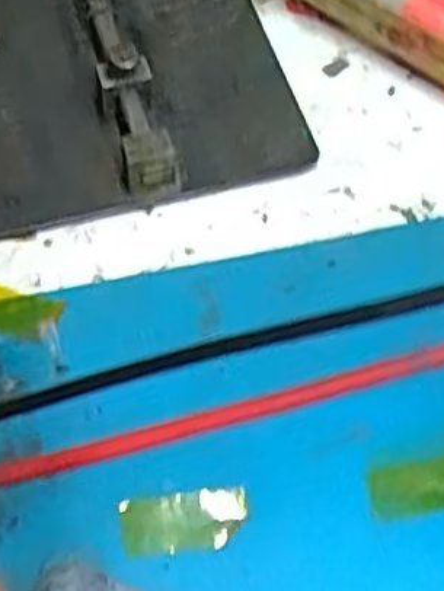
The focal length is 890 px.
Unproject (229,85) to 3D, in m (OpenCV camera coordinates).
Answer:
(0.002, -0.051, 0.212)

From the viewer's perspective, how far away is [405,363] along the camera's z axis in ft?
0.434

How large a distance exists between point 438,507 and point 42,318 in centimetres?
8.5

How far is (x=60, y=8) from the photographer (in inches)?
8.66

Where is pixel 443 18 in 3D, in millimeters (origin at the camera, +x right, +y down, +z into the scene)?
(52, -65, 208)

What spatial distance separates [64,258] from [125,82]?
4.3cm

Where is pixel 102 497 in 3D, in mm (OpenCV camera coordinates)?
(-22, 36, 162)

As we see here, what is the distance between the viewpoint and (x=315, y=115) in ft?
0.701

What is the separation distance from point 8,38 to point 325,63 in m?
0.080

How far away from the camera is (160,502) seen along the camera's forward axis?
162mm

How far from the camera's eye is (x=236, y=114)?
20.9 centimetres

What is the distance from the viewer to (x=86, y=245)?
7.59 inches

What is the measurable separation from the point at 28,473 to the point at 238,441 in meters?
0.038

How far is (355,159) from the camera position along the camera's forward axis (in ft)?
0.687

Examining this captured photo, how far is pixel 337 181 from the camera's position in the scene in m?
0.205

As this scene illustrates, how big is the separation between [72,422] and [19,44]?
0.365ft

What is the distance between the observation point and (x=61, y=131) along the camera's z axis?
0.670 ft
